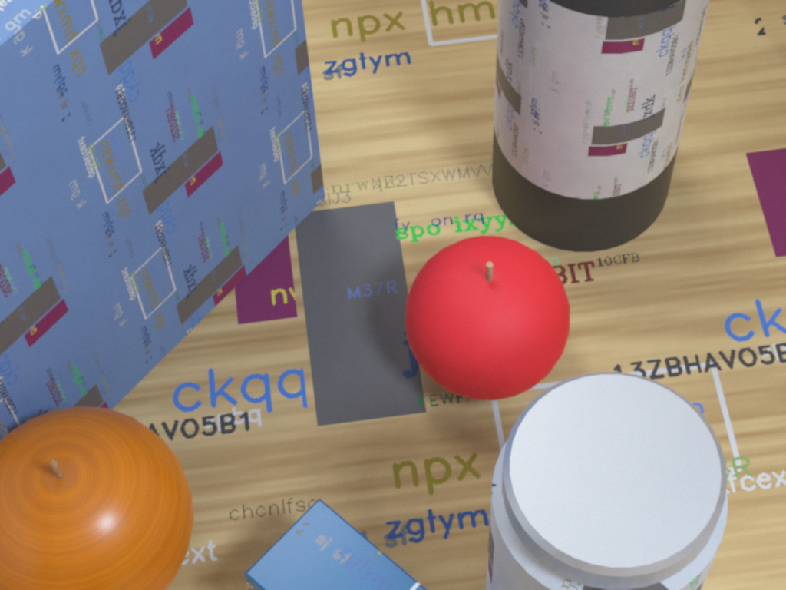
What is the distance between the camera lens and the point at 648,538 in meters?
0.47

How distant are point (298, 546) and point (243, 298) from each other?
0.14 m

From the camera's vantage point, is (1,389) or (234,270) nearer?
(1,389)

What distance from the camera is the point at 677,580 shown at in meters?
0.48

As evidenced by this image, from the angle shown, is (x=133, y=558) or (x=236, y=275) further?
(x=236, y=275)

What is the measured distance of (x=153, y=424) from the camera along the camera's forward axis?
25.05 inches

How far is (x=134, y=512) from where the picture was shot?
21.53 inches

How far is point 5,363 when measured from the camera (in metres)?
0.56

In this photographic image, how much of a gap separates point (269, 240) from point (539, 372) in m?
0.13

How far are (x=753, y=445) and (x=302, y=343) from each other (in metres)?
0.18

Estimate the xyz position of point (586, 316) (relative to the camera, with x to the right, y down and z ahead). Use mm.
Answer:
(79, 9, 655)

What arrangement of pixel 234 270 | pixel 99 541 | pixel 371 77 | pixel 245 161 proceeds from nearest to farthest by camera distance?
pixel 99 541 < pixel 245 161 < pixel 234 270 < pixel 371 77

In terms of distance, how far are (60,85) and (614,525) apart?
0.21 meters

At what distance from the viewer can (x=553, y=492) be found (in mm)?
473

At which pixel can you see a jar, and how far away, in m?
[607, 490], 0.473 m

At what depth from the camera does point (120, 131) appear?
0.53 meters

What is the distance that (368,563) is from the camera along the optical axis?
0.56 m

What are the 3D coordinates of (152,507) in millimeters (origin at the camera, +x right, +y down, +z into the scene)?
(-83, 73, 552)
